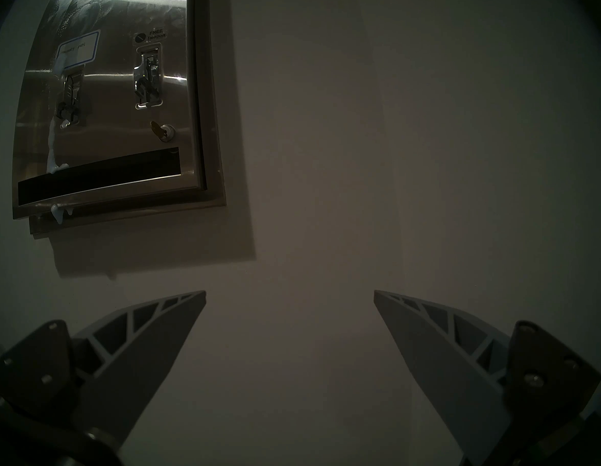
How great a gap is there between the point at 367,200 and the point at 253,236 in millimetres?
174

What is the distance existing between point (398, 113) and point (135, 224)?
0.433m

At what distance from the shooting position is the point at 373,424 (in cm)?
35.9

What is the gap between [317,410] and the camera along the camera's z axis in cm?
35.5

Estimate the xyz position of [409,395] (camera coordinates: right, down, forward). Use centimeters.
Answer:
(17.3, 25.5, 36.2)

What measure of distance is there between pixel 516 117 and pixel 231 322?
0.579 meters

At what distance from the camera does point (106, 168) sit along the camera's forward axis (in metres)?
0.279

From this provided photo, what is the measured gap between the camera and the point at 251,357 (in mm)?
354

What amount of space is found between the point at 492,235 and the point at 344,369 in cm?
30.7

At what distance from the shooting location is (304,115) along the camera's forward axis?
359mm

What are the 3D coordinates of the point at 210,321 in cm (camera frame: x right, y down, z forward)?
(-13.1, 13.0, 35.3)

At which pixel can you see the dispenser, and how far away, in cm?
[116, 93], 27.5 cm

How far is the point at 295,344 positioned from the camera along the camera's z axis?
357mm

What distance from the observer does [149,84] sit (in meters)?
0.279

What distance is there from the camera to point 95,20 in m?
0.263
